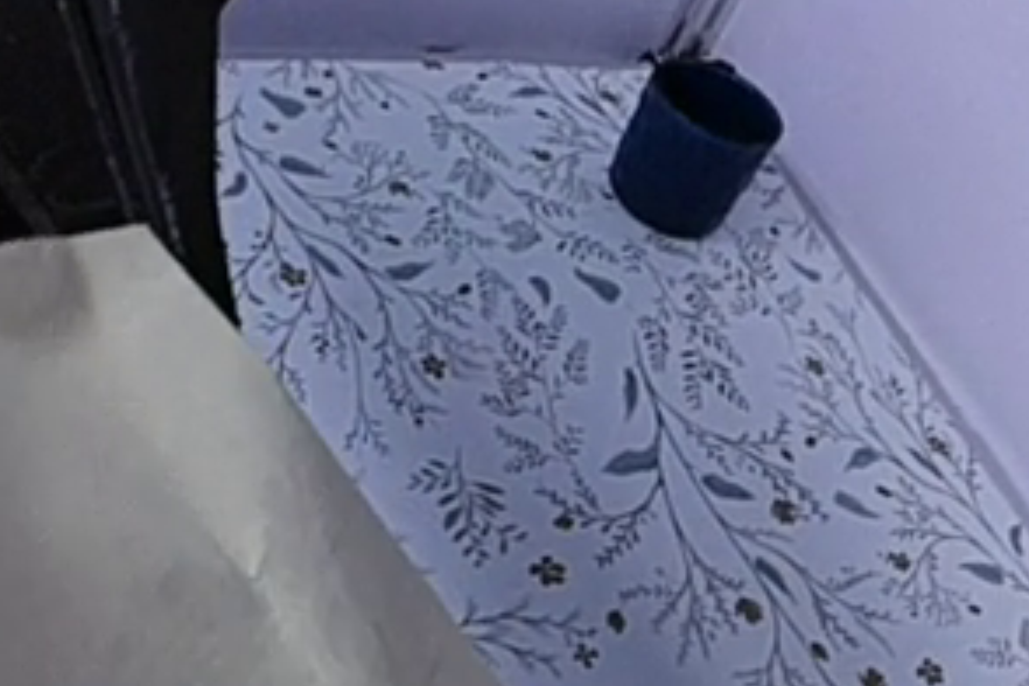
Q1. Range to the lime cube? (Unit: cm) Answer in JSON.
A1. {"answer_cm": null}

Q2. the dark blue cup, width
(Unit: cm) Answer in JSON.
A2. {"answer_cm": 8.4}

